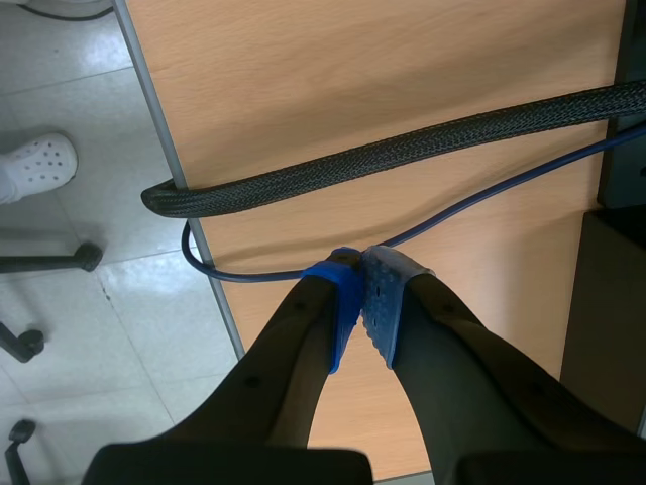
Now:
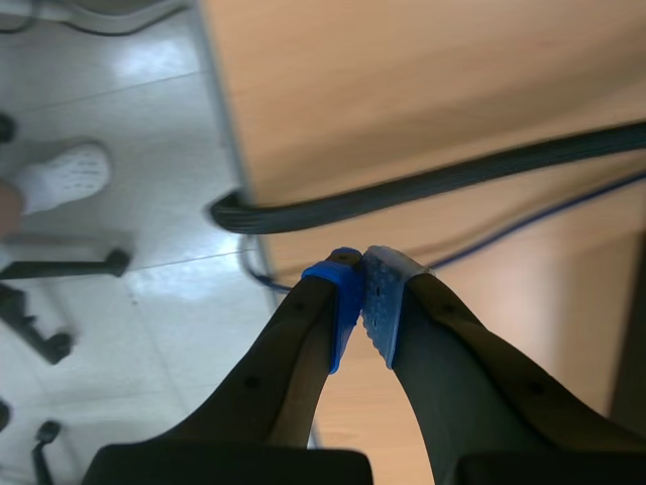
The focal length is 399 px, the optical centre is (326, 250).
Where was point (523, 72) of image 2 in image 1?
[456, 44]
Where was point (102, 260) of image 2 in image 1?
[71, 254]
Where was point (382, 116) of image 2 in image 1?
[312, 92]
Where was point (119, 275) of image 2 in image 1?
[90, 269]
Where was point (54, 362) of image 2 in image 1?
[25, 359]
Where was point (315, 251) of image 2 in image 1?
[252, 235]
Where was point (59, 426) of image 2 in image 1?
[33, 425]
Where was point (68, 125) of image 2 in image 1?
[30, 114]
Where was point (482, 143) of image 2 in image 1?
[419, 120]
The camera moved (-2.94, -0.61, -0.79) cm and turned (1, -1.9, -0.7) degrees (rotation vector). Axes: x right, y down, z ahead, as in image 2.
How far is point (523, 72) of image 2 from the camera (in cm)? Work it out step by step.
Same point in image 1: (456, 44)
Lens distortion: small
With the camera's turn undone = (456, 44) rotated by (-1, 1.9, 0.7) degrees = (472, 52)
Parallax in x = 472 − 523 = -51 px
Pixels from centre = 472 − 326 = 146 px
Depth = (focal length × move right − pixels from centre × move ahead) / parallax = (399 × (-2.94) − 146 × (-0.79)) / (-51) = (-1173.06 − (-115.34)) / (-51) = -1057.72 / (-51) = 20.7 cm
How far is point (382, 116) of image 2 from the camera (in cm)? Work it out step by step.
Same point in image 1: (312, 92)
Lens distortion: small
With the camera's turn undone = (312, 92) rotated by (-1, 1.9, 0.7) degrees = (327, 100)
Parallax in x = 327 − 382 = -55 px
Pixels from centre = 327 − 326 = 1 px
Depth = (focal length × move right − pixels from centre × move ahead) / parallax = (399 × (-2.94) − 1 × (-0.79)) / (-55) = (-1173.06 − (-0.79)) / (-55) = -1172.27 / (-55) = 21.3 cm
